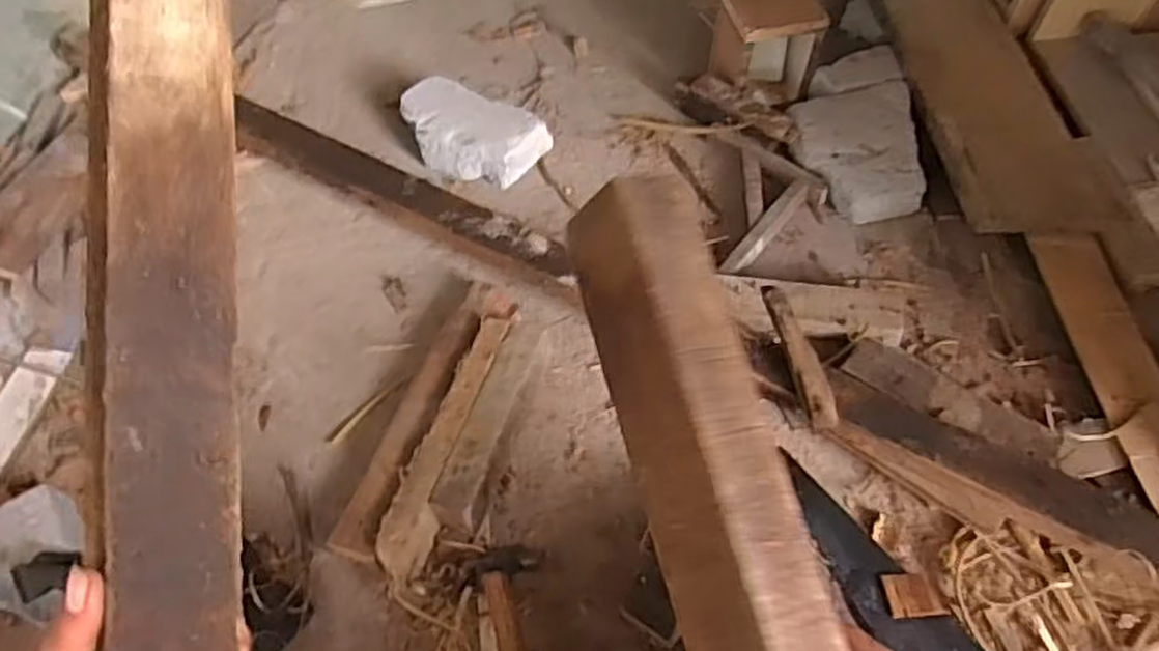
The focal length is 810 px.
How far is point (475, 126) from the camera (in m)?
1.156
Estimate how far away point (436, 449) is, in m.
0.908
